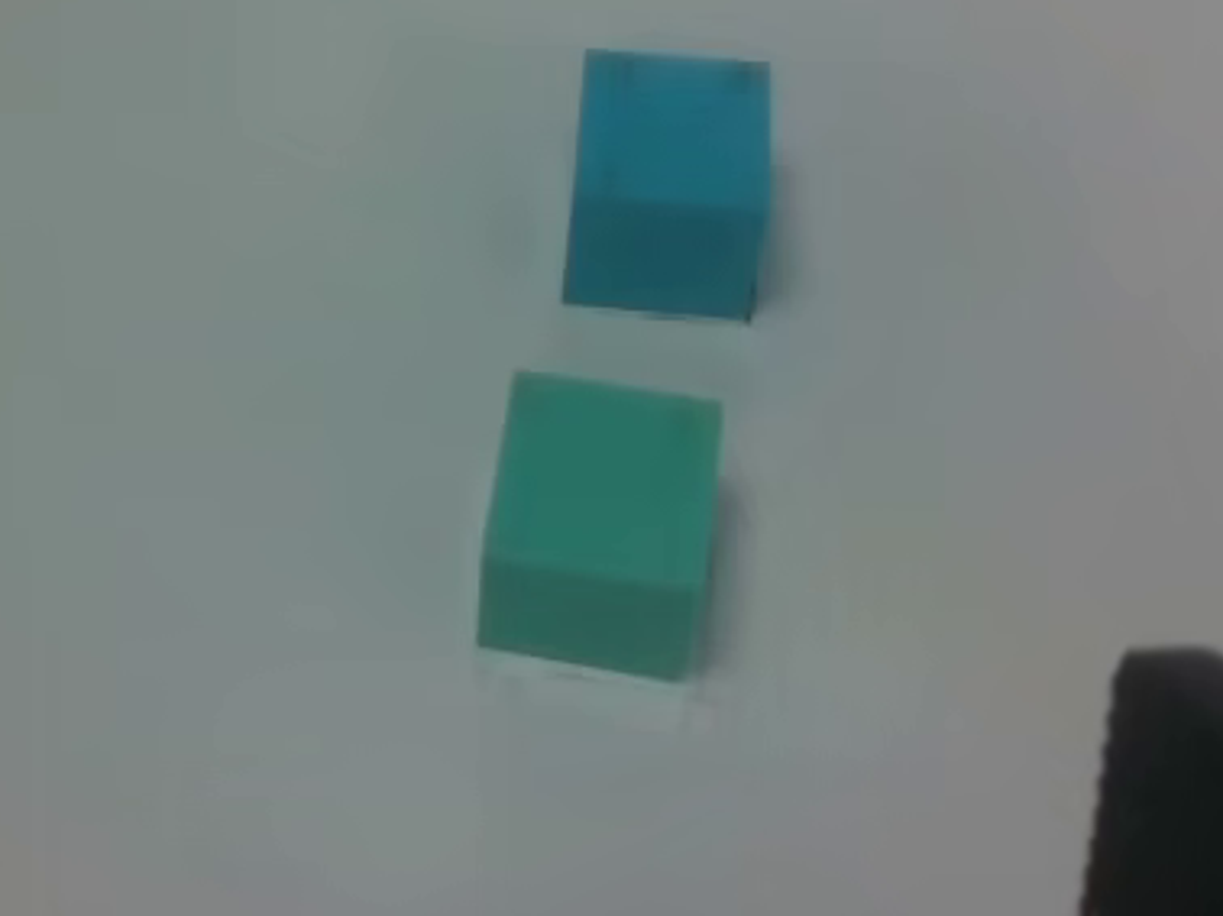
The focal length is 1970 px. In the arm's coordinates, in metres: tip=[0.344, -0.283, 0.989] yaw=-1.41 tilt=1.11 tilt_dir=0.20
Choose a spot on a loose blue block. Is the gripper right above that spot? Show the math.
Loose blue block: at (671, 179)
Where the gripper would land: below the image
Gap right in the image ≈ 0.063 m
Gap up in the image ≈ 0.222 m
Image right, in the arm's axes = (cos(yaw), sin(yaw)) = (cos(-1.41), sin(-1.41)) = (0.160, -0.987)
Image up, in the arm's axes = (-sin(yaw), cos(yaw)) = (0.987, 0.160)
Move = gap right × image right + gap up × image up = 0.063 × (0.160, -0.987) + 0.222 × (0.987, 0.160) = (0.229, -0.027) m
Goal = tip + move = (0.344, -0.283) + (0.229, -0.027) = (0.573, -0.310) m
Distance to move = √(0.229² + (-0.027)²) = 0.231 m
Lined up (within 0.02 m)? 0.231 ≥ 0.02, so no
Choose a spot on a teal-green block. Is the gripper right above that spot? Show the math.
Teal-green block: at (600, 522)
Where the gripper would land: below the image
Gap right in the image ≈ 0.041 m
Gap up in the image ≈ 0.143 m
Image right, in the arm's axes = (cos(yaw), sin(yaw)) = (cos(-1.41), sin(-1.41)) = (0.160, -0.987)
Image up, in the arm's axes = (-sin(yaw), cos(yaw)) = (0.987, 0.160)
Move = gap right × image right + gap up × image up = 0.041 × (0.160, -0.987) + 0.143 × (0.987, 0.160) = (0.148, -0.018) m
Goal = tip + move = (0.344, -0.283) + (0.148, -0.018) = (0.492, -0.301) m
Distance to move = √(0.148² + (-0.018)²) = 0.149 m
Lined up (within 0.02 m)? 0.149 ≥ 0.02, so no
